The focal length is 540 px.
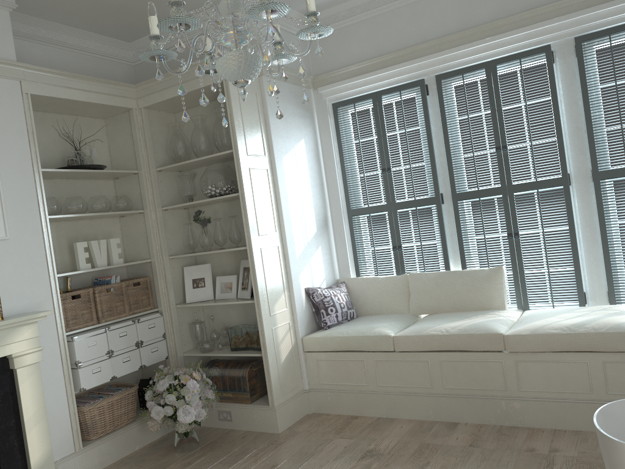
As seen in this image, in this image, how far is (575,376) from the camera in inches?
131

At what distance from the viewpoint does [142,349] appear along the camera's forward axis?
13.7 feet

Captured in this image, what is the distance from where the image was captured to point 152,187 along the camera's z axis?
444cm

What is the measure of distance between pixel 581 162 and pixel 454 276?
125 centimetres

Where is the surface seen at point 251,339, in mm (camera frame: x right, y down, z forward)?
(-481, 826, 4246)

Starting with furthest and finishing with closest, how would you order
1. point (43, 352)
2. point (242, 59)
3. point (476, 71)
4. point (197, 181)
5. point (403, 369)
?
1. point (197, 181)
2. point (476, 71)
3. point (403, 369)
4. point (43, 352)
5. point (242, 59)

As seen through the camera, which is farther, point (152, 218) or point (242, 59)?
point (152, 218)

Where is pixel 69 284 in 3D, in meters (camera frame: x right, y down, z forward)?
(-1.81, 0.37, 4.03)

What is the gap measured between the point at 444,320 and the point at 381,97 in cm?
194

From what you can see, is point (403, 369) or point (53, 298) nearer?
point (53, 298)

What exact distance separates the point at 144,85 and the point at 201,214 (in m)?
1.15

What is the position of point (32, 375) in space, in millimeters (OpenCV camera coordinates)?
(-1708, 861, 3296)

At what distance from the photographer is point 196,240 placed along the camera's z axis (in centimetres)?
455

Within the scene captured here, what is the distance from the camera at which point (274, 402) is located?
13.1 ft

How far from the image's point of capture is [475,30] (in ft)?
13.7

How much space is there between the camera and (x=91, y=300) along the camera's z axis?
3.96 metres

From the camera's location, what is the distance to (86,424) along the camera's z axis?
12.4ft

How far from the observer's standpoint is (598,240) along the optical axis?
3913 millimetres

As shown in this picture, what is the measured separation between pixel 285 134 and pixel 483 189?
1.64m

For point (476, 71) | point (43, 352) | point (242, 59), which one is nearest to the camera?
point (242, 59)

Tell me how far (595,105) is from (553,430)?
2252 mm

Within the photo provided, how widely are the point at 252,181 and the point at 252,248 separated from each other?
0.51 m
